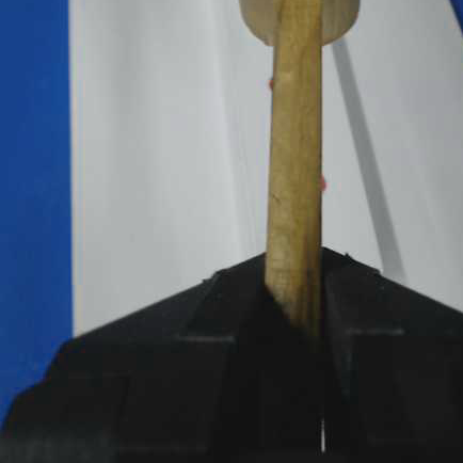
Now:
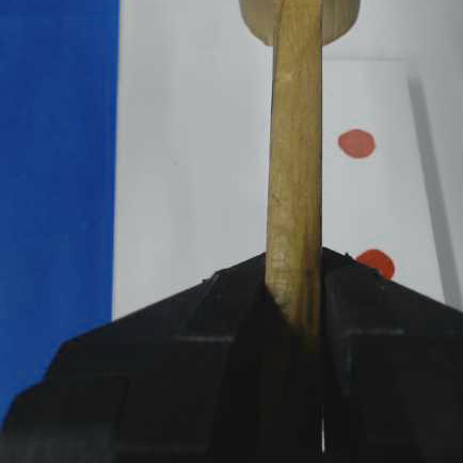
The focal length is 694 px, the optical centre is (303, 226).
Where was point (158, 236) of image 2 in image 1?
[109, 90]
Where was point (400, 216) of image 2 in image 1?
hidden
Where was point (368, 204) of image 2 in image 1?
hidden
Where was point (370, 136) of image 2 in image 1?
hidden
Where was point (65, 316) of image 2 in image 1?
[32, 148]
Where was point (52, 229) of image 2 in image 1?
[19, 87]
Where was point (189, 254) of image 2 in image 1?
[135, 102]
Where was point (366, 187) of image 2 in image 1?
hidden
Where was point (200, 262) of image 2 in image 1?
[144, 108]
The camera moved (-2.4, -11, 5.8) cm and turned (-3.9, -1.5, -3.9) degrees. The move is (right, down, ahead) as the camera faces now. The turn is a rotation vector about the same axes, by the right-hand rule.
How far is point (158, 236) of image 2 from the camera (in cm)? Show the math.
In image 1: (109, 90)
Lens distortion: small
Corrected for the turn = (109, 90) rotated by (3.9, 1.5, 3.9) degrees = (137, 29)
Disparity in y = 29 − 236 = -207 px
Pixels from centre = 29 − 226 = -197 px
Depth = (focal length × move down − pixels from centre × move ahead) / disparity = (694 × (-11) − (-197) × 5.8) / (-207) = (-7634 − (-1142.6)) / (-207) = -6491.4 / (-207) = 31.4 cm
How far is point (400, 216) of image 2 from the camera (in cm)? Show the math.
In image 1: hidden, so can't triangulate
Depth by eye ≈ 30.8 cm
